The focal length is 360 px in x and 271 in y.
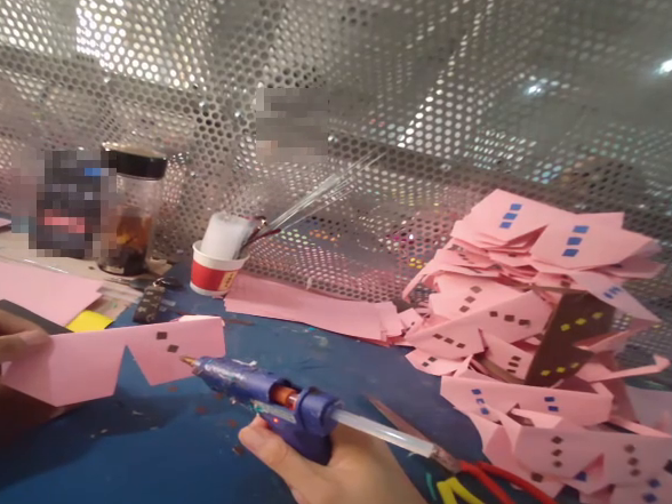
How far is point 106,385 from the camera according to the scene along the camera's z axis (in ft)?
0.629

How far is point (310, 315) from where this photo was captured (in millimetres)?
473

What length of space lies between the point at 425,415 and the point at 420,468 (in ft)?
0.254

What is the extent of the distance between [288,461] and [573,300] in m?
0.302

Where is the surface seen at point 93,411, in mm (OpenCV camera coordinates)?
(-174, 151, 206)

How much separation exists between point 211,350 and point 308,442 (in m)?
0.110

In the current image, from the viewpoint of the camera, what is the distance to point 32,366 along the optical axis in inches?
6.92

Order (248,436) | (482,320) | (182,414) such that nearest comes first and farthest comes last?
1. (248,436)
2. (182,414)
3. (482,320)

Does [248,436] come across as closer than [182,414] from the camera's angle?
Yes

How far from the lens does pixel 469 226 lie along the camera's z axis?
1.513ft

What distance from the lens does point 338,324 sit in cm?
47.3

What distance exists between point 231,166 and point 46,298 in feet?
0.977

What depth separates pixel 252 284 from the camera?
509 mm

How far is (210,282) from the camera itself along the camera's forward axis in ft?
1.418

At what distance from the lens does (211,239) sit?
40.0cm

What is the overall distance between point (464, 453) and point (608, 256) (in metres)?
0.273

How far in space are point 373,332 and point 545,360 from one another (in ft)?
0.574

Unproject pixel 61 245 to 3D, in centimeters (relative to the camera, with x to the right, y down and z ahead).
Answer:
(-36.7, -2.1, 42.6)

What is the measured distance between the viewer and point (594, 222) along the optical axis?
42.1cm

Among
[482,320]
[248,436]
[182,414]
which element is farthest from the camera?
[482,320]

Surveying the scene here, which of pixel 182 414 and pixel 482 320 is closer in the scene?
pixel 182 414

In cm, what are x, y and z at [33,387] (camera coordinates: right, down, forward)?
(-18.7, 10.8, 17.0)
